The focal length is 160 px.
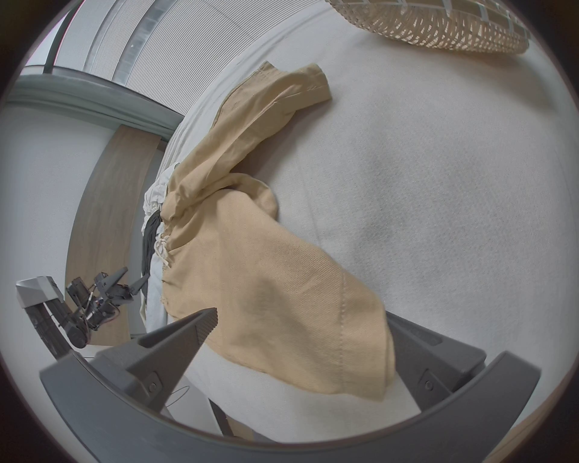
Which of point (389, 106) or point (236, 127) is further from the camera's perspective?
point (236, 127)

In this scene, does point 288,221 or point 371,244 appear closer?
point 371,244

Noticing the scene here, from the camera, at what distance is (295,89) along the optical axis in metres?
0.111

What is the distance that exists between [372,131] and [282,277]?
0.118 metres

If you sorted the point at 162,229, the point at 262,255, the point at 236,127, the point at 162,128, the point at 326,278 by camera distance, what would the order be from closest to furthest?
the point at 326,278, the point at 262,255, the point at 236,127, the point at 162,229, the point at 162,128

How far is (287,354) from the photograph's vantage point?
9.2 cm

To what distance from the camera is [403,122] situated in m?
0.078

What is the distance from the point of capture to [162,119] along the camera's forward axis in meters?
0.823

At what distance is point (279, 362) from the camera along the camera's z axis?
0.096 meters

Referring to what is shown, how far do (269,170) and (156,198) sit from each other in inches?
22.20

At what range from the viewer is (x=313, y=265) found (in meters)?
0.083

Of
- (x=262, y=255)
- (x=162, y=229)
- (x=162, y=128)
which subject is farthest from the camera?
(x=162, y=128)

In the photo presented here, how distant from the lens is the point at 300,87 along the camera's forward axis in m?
0.110

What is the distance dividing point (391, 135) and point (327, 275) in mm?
100

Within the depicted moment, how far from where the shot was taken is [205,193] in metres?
0.186

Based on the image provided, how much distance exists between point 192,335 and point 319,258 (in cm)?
7.5

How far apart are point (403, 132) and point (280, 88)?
0.114 m

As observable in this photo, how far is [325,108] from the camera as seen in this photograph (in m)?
0.121

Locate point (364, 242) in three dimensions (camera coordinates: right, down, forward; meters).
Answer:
(0.046, 0.006, 0.089)

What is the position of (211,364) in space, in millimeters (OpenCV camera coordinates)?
(-115, 197, 174)

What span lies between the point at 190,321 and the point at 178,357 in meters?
0.019

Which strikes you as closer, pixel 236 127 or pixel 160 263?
pixel 236 127

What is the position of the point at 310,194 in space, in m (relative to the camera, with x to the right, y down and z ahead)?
(0.017, -0.029, 0.121)
